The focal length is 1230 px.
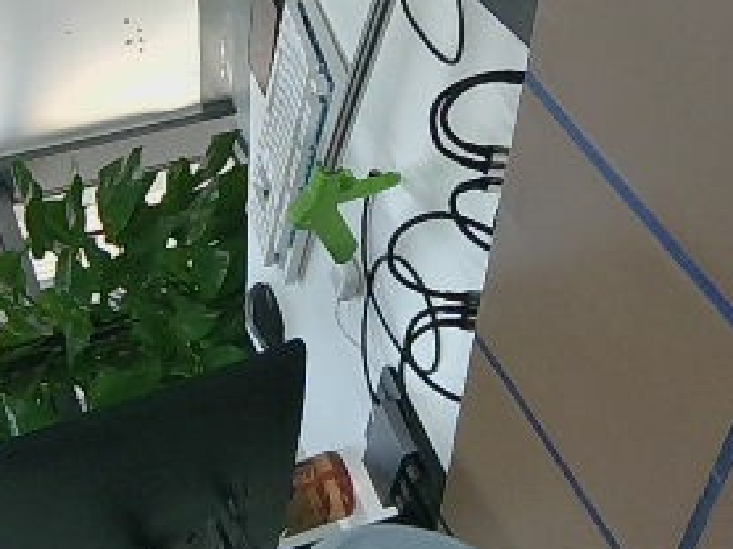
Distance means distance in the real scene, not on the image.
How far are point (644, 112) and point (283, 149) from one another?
2.578 ft

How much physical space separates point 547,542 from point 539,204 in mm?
269

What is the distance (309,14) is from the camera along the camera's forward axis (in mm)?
1241

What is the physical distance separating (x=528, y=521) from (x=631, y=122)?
1.227ft

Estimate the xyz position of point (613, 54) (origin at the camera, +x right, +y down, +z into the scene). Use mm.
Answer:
(132, -118, 649)

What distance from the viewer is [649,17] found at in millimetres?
611

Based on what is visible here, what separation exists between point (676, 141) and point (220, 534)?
79.3 cm

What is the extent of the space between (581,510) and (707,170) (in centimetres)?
31.0

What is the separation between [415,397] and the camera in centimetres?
125.5

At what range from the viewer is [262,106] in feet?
4.853

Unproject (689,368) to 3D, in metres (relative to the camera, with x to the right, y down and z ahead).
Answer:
(0.173, 0.050, 0.667)

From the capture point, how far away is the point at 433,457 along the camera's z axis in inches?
48.86

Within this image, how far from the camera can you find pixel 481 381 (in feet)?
3.047

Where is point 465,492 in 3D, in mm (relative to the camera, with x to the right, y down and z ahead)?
(81, 176, 1022)

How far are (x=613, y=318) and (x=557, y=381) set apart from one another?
10.0cm

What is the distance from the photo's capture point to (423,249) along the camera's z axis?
1.143 m

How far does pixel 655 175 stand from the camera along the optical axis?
25.36 inches

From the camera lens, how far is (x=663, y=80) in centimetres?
61.6
